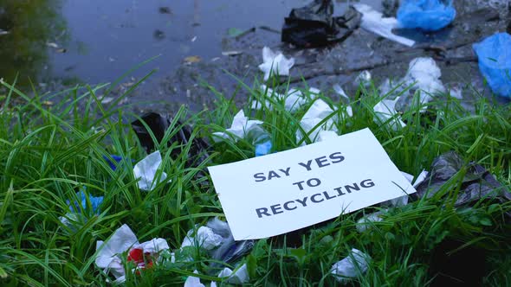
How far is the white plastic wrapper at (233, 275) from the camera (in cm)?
178.9
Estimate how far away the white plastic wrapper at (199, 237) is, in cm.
194.0
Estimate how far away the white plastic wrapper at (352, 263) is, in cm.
181.4
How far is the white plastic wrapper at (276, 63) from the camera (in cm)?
362.1
